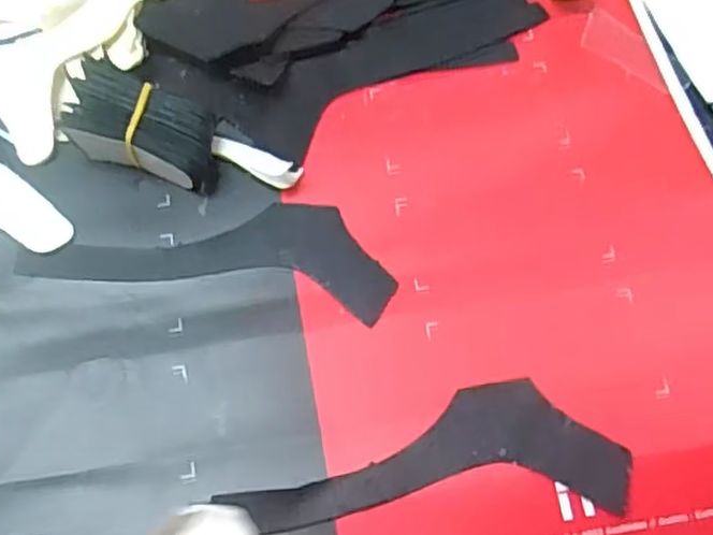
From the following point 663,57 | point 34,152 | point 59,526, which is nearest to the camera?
point 59,526

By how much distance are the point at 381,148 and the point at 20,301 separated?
202mm

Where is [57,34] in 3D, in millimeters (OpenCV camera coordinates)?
(-171, -133, 406)

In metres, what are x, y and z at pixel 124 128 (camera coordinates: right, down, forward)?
(-0.116, -0.069, 0.355)

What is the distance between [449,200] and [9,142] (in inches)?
9.42

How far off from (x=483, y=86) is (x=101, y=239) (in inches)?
8.86

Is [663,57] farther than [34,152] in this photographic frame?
Yes

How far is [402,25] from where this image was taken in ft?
1.377

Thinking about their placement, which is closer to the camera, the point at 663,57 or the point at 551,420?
the point at 551,420

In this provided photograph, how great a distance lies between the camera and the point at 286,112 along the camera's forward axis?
0.397 meters

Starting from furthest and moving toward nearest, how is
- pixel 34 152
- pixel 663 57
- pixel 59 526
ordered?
pixel 663 57 > pixel 34 152 > pixel 59 526

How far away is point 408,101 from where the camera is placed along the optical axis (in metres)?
0.406

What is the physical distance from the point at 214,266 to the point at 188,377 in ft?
0.191

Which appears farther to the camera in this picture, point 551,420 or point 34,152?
point 34,152

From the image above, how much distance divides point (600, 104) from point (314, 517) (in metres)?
0.267

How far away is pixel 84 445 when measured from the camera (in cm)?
32.9

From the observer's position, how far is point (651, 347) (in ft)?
1.146

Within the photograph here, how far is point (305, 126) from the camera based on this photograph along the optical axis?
394mm

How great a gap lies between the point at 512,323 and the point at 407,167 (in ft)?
0.329

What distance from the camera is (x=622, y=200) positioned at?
1.259ft

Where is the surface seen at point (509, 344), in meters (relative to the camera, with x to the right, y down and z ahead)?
(0.073, 0.037, 0.352)

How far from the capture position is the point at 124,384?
33.9cm

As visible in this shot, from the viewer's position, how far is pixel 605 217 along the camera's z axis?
1.250 feet
